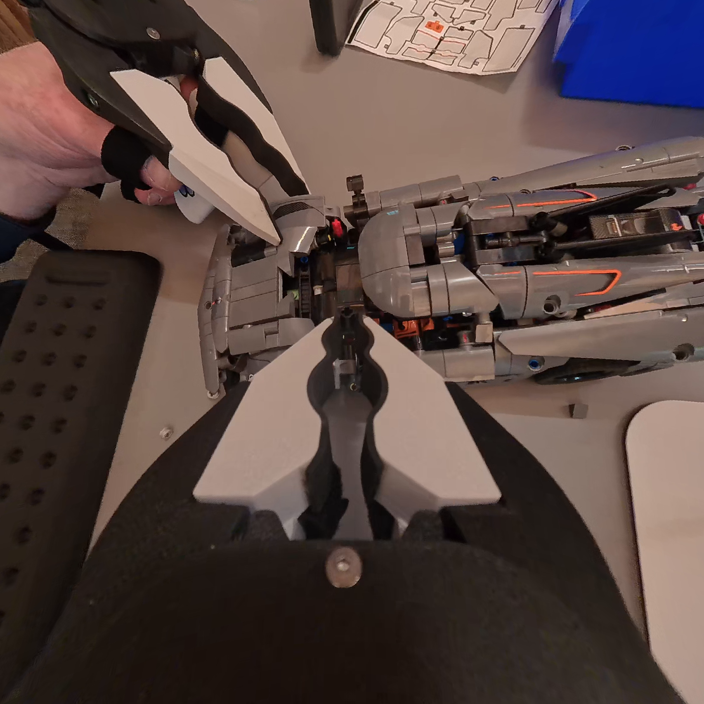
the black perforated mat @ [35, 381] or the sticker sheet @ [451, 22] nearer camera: the black perforated mat
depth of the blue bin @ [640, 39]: 20.7cm
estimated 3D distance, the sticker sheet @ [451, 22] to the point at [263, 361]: 35.9cm
